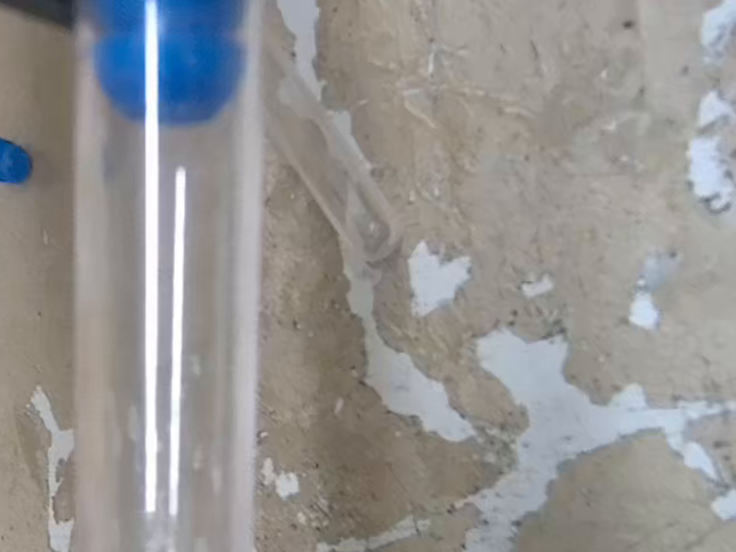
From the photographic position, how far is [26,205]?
295mm

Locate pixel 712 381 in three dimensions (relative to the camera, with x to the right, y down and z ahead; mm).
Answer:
(61, 20, 164)

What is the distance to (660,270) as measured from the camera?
17.2 centimetres

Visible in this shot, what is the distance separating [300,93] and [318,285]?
0.050m

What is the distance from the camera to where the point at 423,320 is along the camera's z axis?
19.6cm

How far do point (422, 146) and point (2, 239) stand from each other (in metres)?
0.191

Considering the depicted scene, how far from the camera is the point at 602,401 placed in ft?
0.568

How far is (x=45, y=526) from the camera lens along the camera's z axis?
0.883 ft

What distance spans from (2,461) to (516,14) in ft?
0.773

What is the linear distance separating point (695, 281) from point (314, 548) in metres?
0.103

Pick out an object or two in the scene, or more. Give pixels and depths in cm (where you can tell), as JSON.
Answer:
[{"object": "loose stopper", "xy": [4, 159], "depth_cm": 28.8}, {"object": "clear test tube", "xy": [167, 446]}]

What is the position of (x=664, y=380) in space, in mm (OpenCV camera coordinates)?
(54, 20, 168)

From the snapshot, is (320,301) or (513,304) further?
(320,301)

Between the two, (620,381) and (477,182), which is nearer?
(620,381)

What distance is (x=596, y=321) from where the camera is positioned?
6.93 inches

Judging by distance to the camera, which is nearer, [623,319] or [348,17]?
[623,319]

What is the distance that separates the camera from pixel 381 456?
197 mm

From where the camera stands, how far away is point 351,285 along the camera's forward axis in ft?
0.683
